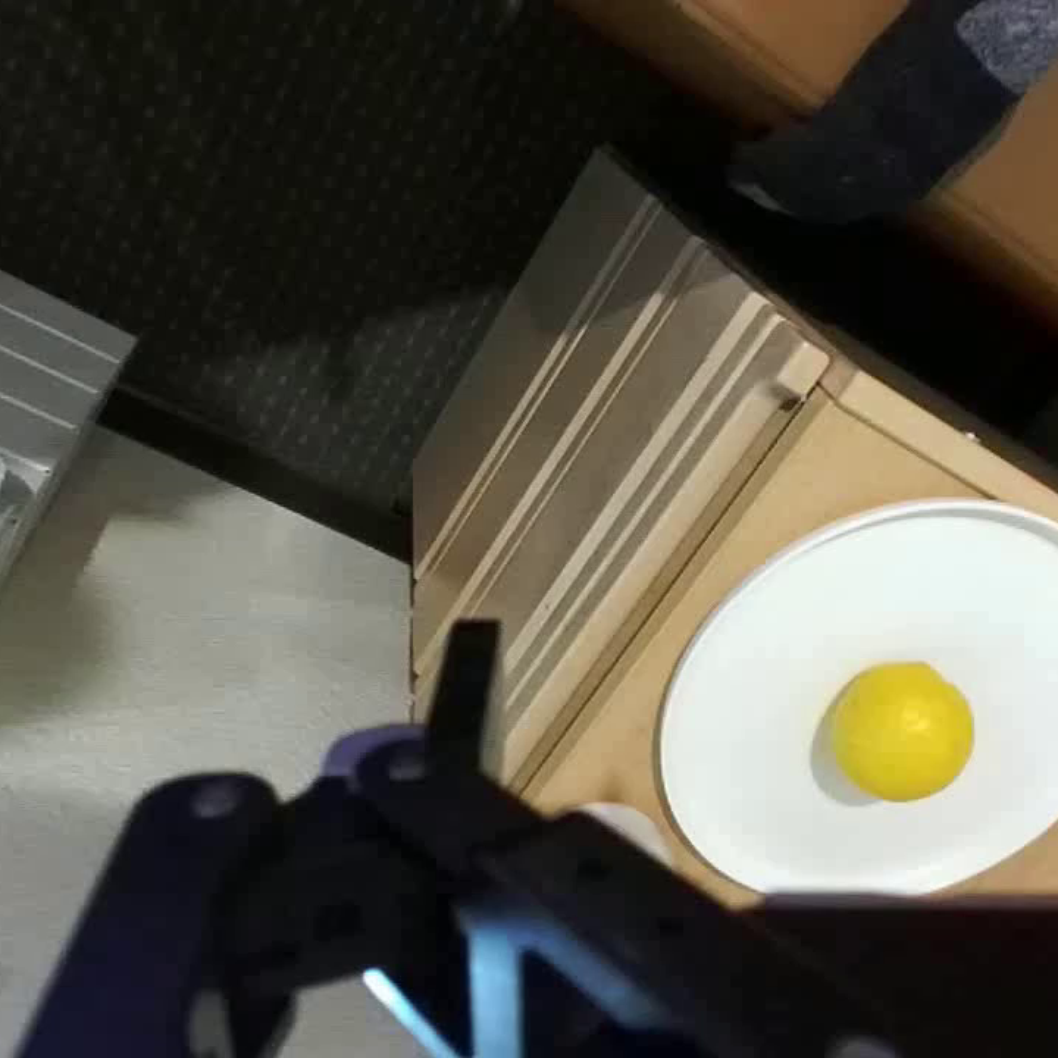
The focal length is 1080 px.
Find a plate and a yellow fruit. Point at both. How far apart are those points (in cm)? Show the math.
Plate: at (908, 588), depth ≈ 55.3 cm
Yellow fruit: at (901, 731), depth ≈ 56.0 cm
Offset in the image plane ≈ 7.5 cm
Depth offset = 56.0 - 55.3 = 0.7 cm
Total distance = √(offset in the image plane² + depth offset²) = √(7.5² + 0.7²) = 7.5 cm
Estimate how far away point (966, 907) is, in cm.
9.7
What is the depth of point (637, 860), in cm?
9.3
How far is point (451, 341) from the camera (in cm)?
126.0
